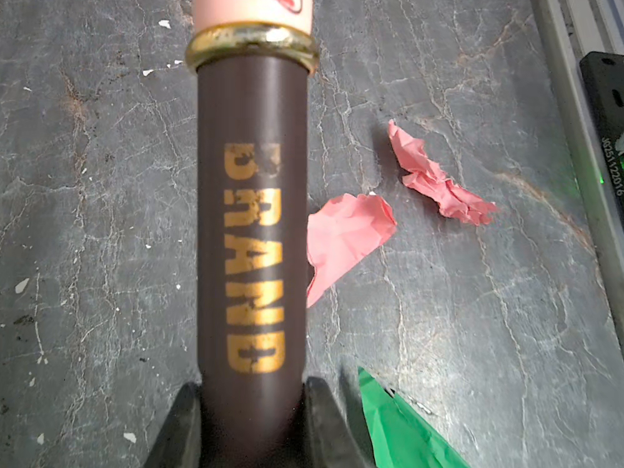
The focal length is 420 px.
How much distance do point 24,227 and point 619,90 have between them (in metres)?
0.443

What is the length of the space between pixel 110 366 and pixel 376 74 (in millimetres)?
266

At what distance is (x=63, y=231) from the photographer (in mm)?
244

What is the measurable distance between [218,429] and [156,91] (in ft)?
0.854

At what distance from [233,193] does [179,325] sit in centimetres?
18.4

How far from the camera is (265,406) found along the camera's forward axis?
0.272 feet

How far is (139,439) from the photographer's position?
22.3cm

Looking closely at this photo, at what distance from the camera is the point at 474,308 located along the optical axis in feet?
0.929

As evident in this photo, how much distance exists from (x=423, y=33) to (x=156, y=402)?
1.060ft

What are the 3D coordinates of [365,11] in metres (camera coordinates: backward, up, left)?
(-0.346, 0.178, -0.044)

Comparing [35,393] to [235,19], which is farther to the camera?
[35,393]

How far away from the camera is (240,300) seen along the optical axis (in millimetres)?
80

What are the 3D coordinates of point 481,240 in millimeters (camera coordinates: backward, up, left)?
(-299, -1, -110)

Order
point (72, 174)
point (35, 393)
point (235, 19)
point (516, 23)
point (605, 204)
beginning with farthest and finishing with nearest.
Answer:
point (516, 23)
point (605, 204)
point (72, 174)
point (35, 393)
point (235, 19)

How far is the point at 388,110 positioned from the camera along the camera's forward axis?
319 millimetres

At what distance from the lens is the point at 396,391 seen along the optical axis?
259mm

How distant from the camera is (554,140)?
0.338m

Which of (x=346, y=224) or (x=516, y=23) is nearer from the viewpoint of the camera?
(x=346, y=224)

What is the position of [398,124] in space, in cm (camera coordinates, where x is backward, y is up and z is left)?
(-31.7, 7.8, -6.2)

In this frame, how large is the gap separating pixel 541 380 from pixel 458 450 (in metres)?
0.065

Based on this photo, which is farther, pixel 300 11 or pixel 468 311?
pixel 468 311

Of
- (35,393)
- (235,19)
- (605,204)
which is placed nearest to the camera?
(235,19)

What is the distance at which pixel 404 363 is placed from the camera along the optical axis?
264 mm
